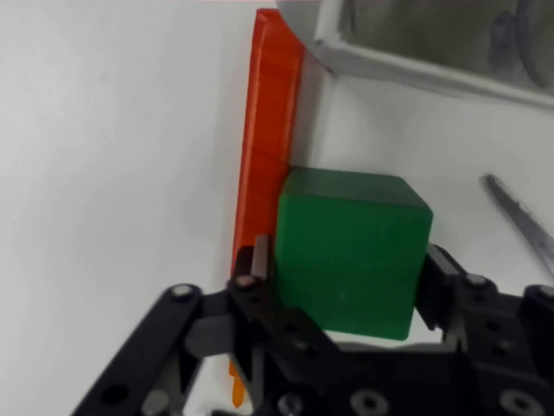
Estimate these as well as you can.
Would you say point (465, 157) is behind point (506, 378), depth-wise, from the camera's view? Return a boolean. True
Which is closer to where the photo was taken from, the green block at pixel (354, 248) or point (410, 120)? The green block at pixel (354, 248)
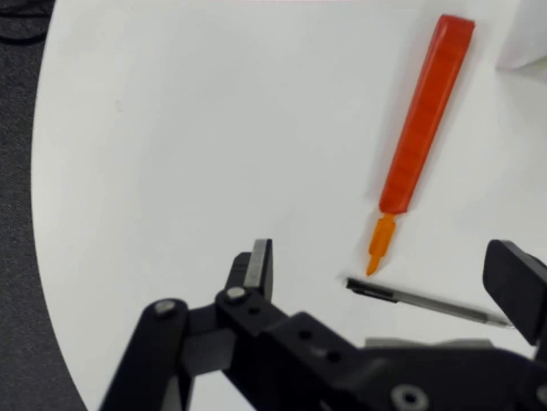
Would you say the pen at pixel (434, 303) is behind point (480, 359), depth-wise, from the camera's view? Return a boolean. True
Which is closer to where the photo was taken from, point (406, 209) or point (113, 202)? Point (406, 209)
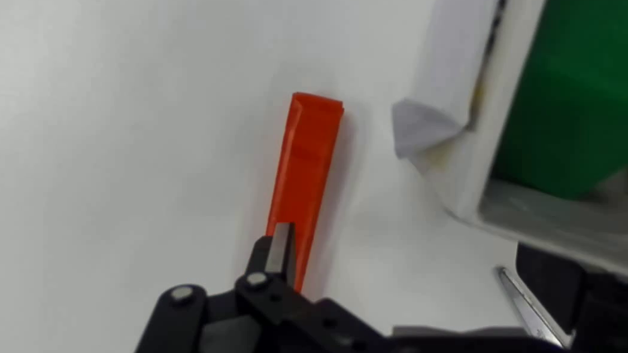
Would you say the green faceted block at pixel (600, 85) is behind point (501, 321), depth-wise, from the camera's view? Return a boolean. False
